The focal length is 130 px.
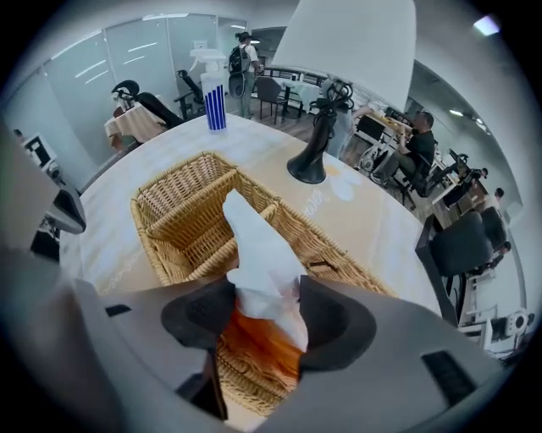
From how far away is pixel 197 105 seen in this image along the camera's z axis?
220.1 cm

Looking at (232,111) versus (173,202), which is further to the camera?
(232,111)

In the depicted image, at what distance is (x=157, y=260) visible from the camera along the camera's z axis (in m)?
0.085

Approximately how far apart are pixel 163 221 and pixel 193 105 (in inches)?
140.32

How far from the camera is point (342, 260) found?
0.363 ft

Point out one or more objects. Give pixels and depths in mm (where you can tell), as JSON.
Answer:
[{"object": "holder", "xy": [190, 216], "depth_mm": 132}, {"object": "white tissue", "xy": [258, 250]}, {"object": "orange pack", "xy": [253, 338]}]

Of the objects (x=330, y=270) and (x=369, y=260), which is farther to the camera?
(x=369, y=260)

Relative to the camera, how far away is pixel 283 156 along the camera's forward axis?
319 mm

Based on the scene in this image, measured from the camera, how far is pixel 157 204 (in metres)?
0.141

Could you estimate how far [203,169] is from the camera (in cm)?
17.1

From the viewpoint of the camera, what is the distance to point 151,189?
0.126 m

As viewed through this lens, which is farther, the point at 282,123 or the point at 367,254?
the point at 282,123

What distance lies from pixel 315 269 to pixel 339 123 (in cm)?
142.6

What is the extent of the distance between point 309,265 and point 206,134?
1.538ft

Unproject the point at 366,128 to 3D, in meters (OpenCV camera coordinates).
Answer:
(2.076, -1.841, 2.029)

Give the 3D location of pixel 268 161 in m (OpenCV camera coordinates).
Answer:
(-0.003, -0.131, 0.301)

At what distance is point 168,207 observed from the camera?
159mm

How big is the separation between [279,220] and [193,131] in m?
0.471
